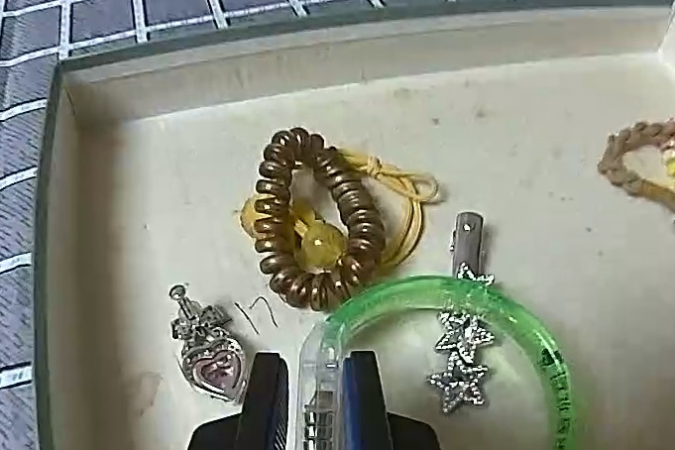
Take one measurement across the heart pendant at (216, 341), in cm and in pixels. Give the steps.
Physical size ≈ 1.7 cm
Endpoints: (179, 351), (240, 336)
Size in pixels = √((240 - 179)² + (351 - 336)²) = 63 px
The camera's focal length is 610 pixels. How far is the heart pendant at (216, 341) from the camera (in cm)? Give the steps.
Distance from the camera = focal length · physical size / size in pixels = 610 · 1.7 / 63 = 16.5 cm
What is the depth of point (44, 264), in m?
0.16
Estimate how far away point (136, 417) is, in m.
0.16
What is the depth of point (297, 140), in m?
0.19
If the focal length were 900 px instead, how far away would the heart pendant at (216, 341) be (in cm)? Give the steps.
Distance from the camera = focal length · physical size / size in pixels = 900 · 1.7 / 63 = 24.3 cm
